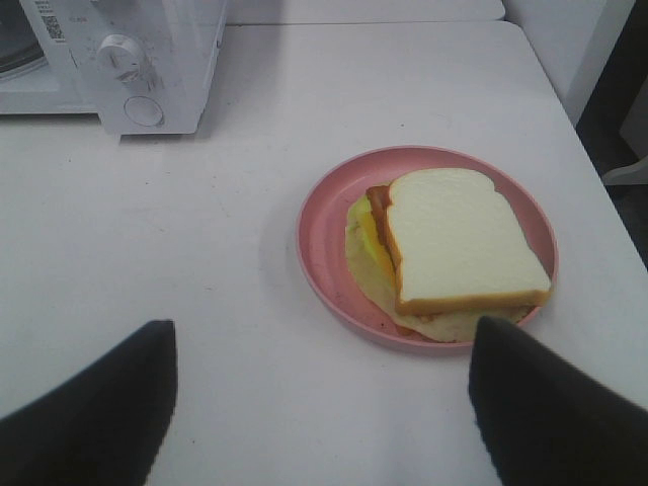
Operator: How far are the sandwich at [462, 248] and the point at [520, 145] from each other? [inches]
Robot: about 8 inches
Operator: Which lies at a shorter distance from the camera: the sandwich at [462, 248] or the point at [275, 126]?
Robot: the sandwich at [462, 248]
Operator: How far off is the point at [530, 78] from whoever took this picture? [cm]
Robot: about 61 centimeters
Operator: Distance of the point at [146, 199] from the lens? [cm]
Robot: about 49 centimeters
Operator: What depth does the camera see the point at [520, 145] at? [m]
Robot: about 0.53 meters
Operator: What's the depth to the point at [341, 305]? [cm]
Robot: about 40 centimeters
